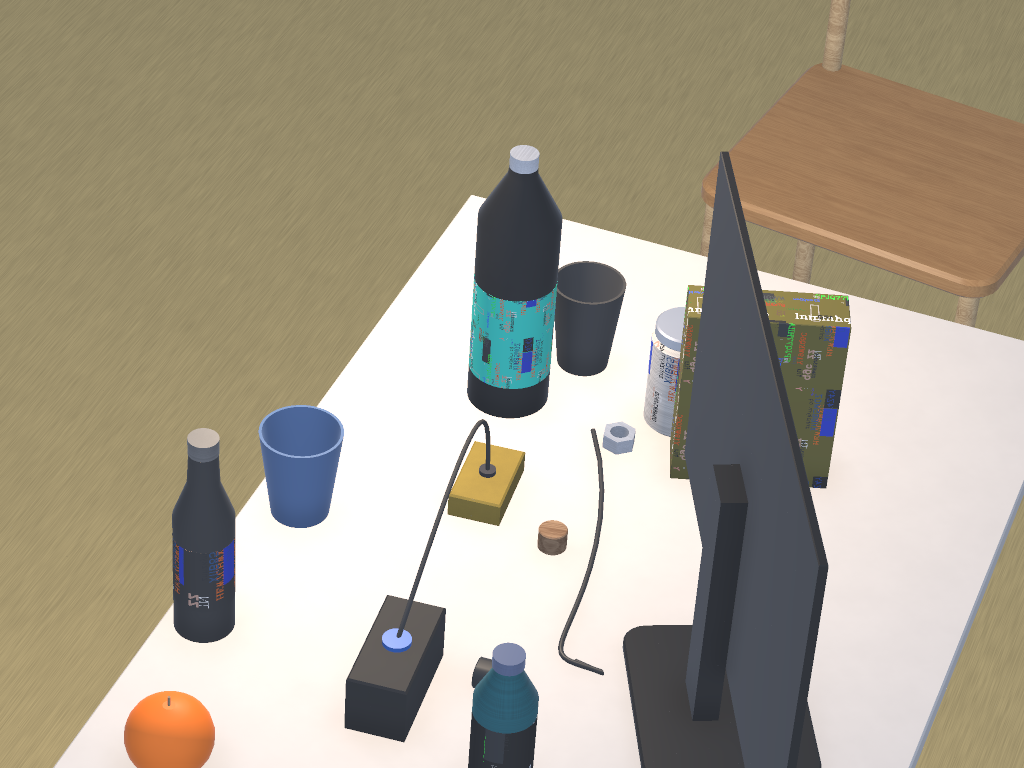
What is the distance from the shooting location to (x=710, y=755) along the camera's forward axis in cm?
284.0

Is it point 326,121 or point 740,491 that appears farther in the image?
point 326,121

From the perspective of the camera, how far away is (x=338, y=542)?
3067 mm

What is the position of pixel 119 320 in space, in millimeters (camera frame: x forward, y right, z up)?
(4609, -598, 97)

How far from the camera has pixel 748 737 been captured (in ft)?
8.933

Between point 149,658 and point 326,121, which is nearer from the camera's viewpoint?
point 149,658

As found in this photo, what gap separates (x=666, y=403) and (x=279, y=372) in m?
1.421

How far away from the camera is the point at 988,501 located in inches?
125.21

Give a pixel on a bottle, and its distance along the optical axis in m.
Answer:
(203, 546), 2.862 m

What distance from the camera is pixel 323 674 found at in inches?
114.64

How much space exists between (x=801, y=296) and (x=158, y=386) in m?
1.620

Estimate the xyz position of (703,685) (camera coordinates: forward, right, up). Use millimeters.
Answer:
(2848, 180, -284)

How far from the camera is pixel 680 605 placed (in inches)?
118.95

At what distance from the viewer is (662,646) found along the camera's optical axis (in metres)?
2.957

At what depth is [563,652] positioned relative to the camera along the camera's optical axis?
2.949 m

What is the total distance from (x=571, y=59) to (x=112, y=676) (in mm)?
1733

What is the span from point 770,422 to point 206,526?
22.58 inches
